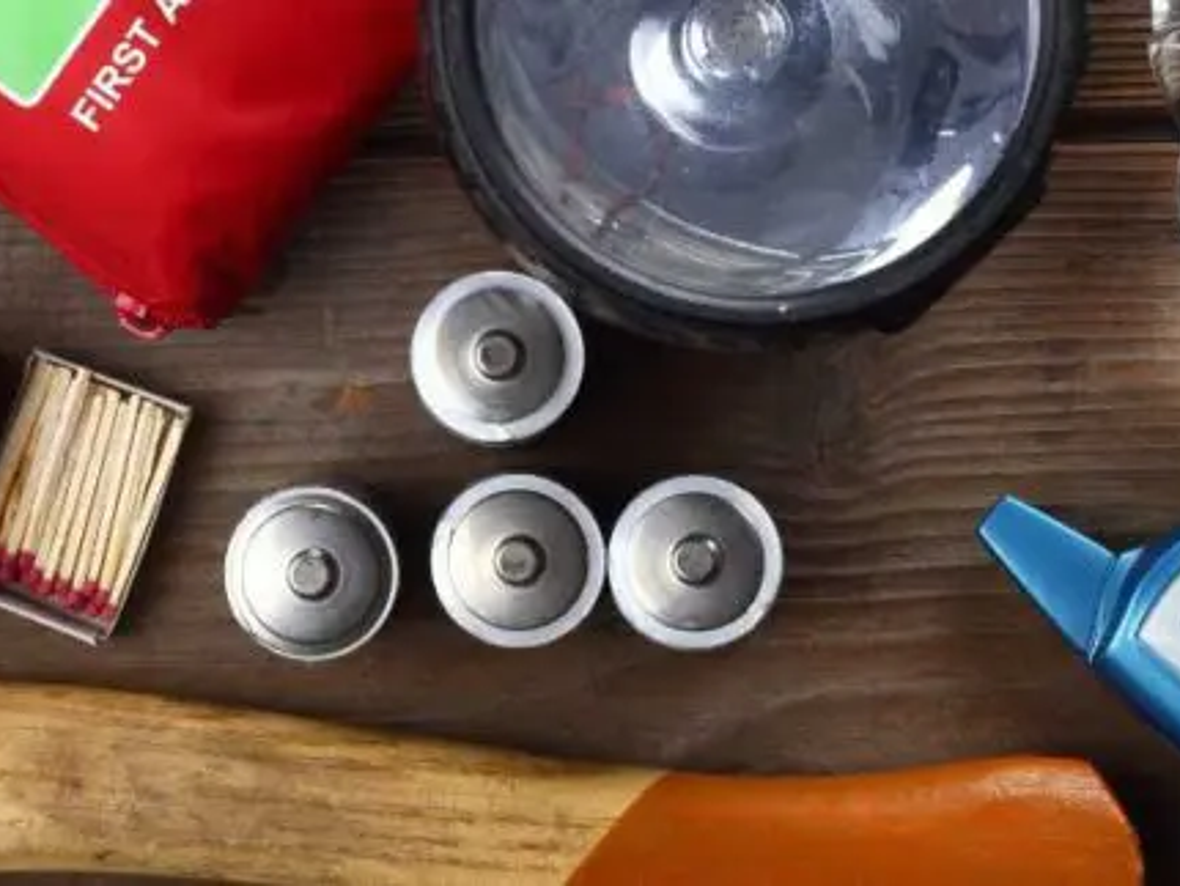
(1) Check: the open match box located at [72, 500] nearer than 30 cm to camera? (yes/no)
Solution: No.
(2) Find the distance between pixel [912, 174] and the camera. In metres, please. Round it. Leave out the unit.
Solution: 0.45
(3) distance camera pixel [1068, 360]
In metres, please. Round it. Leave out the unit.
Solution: 0.51
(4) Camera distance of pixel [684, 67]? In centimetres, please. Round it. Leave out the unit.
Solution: 46
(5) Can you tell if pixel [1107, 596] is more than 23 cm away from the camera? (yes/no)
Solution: Yes.
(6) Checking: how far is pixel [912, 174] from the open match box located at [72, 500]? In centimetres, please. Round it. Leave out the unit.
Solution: 17
